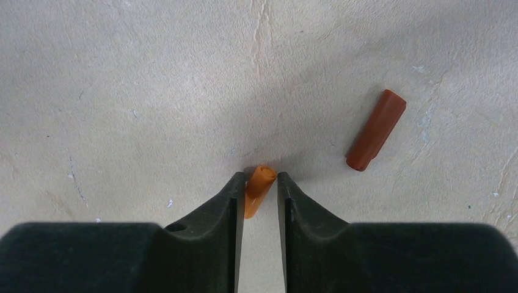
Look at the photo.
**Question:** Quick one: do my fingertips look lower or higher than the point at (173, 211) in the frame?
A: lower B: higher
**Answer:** B

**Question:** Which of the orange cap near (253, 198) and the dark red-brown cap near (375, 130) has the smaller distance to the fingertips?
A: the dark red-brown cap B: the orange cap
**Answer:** B

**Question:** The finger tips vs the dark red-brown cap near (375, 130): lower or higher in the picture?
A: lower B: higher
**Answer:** A

